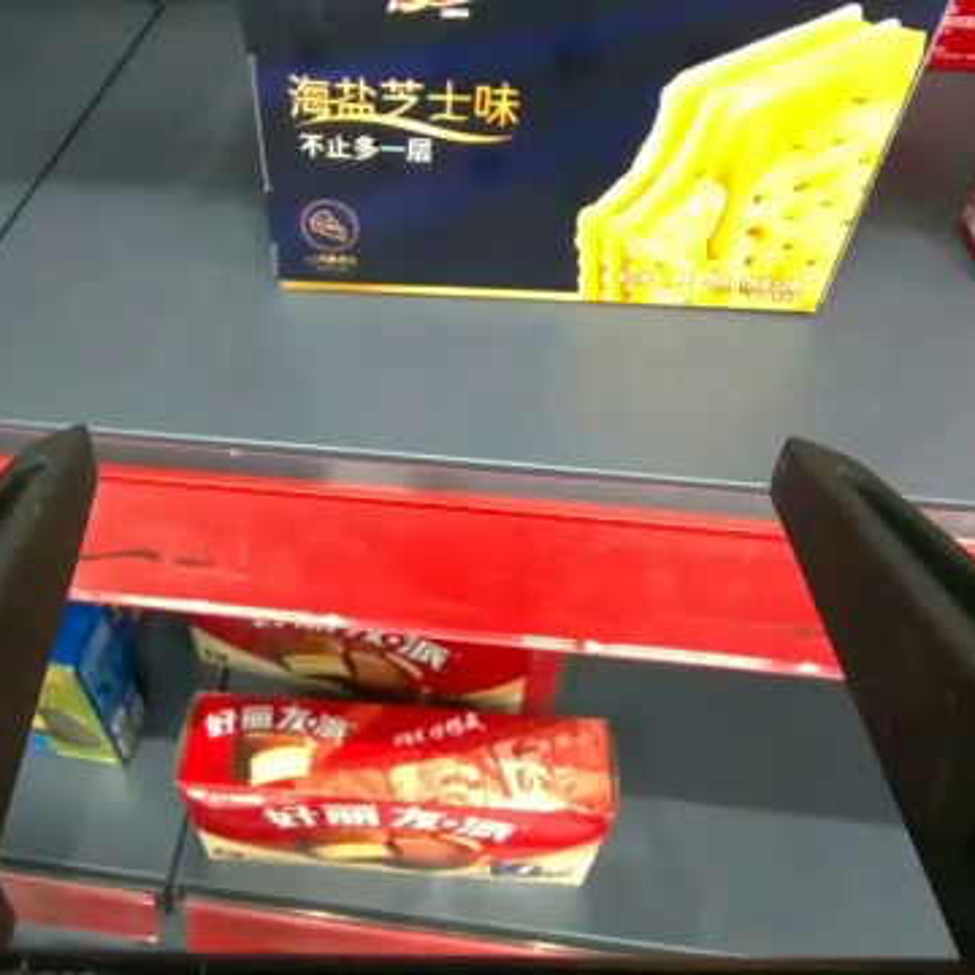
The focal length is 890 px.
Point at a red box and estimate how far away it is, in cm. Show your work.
Position in the image: (396, 786)
Opposite edges: (177, 771), (612, 803)
Size in pixels = √((612 − 177)² + (803 − 771)²) = 436 px
True size ≈ 24.6 cm
Depth = focal length × true size / size in pixels = 890 × 24.6 / 436 = 50.2 cm
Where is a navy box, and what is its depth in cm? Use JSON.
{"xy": [583, 136], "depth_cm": 22.7}
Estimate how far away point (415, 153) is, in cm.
23.5
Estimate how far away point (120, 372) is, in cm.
24.7
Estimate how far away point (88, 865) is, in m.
0.574
